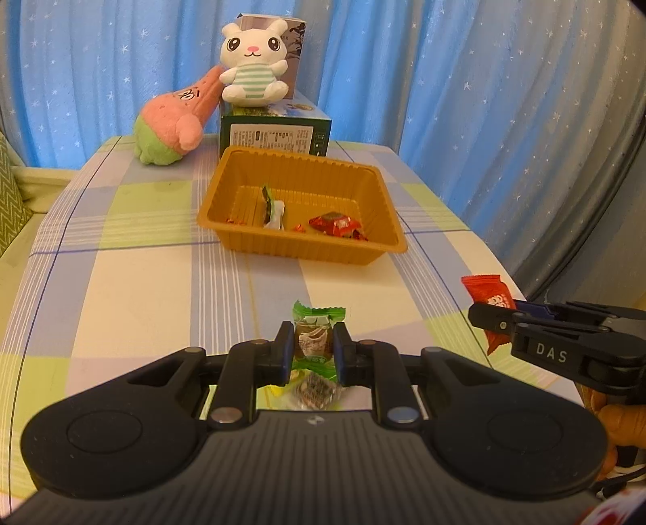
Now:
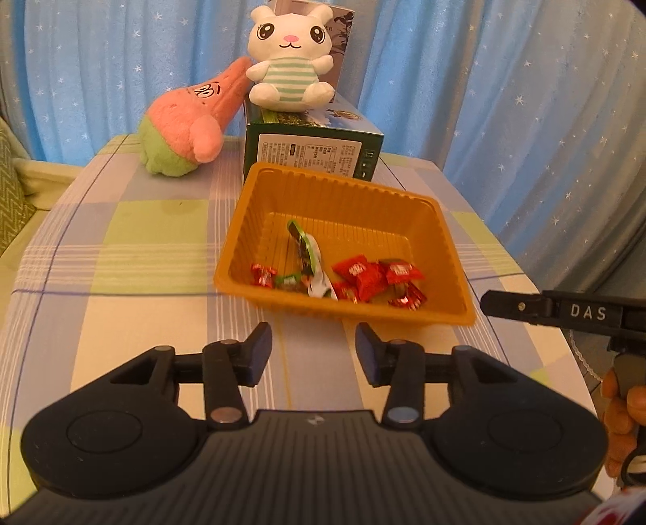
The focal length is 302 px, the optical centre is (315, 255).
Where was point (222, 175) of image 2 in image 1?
[203, 162]
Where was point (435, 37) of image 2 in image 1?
[384, 36]
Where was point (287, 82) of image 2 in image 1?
[251, 83]
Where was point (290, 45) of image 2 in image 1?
[252, 54]
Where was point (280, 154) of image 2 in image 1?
[248, 140]
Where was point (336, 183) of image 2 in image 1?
[292, 158]
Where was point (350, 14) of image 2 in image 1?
[303, 25]
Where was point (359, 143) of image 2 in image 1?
[312, 128]
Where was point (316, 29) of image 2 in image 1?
[273, 40]
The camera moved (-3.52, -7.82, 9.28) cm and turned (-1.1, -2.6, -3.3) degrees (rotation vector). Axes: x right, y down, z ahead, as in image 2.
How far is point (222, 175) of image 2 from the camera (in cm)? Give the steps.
In image 1: (203, 162)
Lens distortion: too large to triangulate
Depth by eye ~ 49.0 cm
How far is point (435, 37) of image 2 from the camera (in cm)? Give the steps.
In image 1: (384, 36)
Lens distortion: too large to triangulate
Depth by eye ~ 54.0 cm
